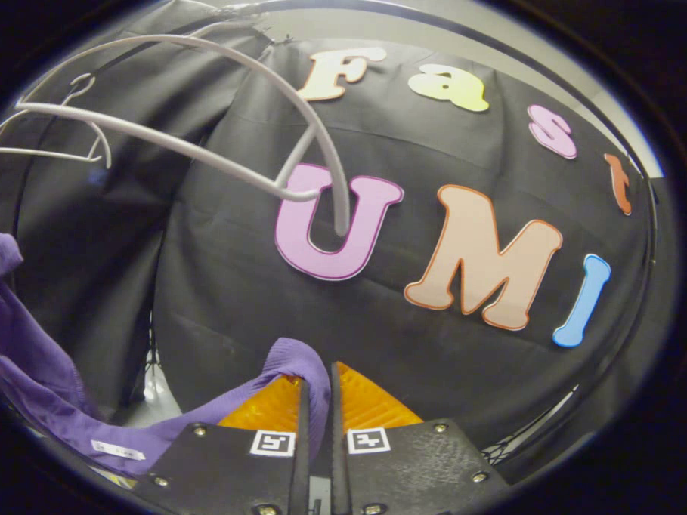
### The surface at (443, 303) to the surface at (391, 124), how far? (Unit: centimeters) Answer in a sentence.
The surface at (443, 303) and the surface at (391, 124) are 47.2 cm apart.

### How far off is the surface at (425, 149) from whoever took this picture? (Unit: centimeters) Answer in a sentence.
Along the camera's viewing axis, the surface at (425, 149) is 46.4 cm out.

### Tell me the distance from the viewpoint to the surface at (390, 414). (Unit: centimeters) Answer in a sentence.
The camera depth at the surface at (390, 414) is 7.4 cm.

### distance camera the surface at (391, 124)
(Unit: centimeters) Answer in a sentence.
From the viewpoint of this photo, the surface at (391, 124) is 48.4 cm away.

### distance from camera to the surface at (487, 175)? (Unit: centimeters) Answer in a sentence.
The distance between the lens and the surface at (487, 175) is 44.1 cm.

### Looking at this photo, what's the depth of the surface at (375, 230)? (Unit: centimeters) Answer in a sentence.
The range from the camera to the surface at (375, 230) is 48.2 cm.

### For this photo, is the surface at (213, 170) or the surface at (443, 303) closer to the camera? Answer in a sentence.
Of the surface at (213, 170) and the surface at (443, 303), the one in front from the camera's view is the surface at (443, 303).

